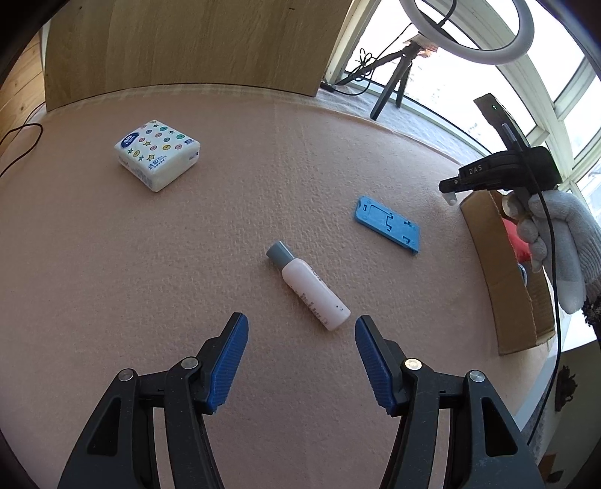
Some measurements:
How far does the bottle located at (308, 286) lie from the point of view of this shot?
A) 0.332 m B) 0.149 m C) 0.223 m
B
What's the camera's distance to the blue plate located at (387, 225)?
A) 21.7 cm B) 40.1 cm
A
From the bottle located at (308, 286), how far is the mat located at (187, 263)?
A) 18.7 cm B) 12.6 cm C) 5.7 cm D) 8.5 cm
D
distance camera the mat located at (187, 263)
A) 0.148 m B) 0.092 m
A
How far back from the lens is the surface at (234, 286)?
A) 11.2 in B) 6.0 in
B
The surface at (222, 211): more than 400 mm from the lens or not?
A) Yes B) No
B
